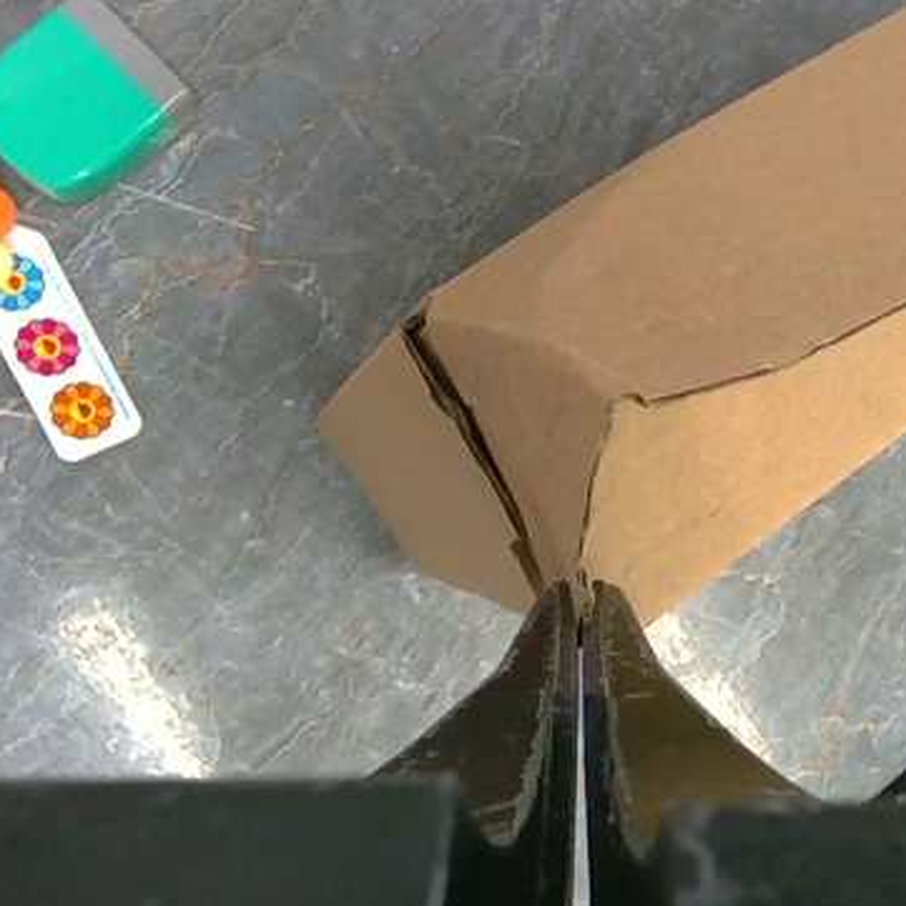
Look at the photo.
Could you tell me the width of the green highlighter at (74,101)? [millimeters]

approximately 52 mm

Could you tell me how far apart the box at (633,390) and the green highlighter at (74,101) really are? [millimeters]

approximately 248 mm

Next: the green highlighter at (74,101) or the box, which is closer to the camera?

the box

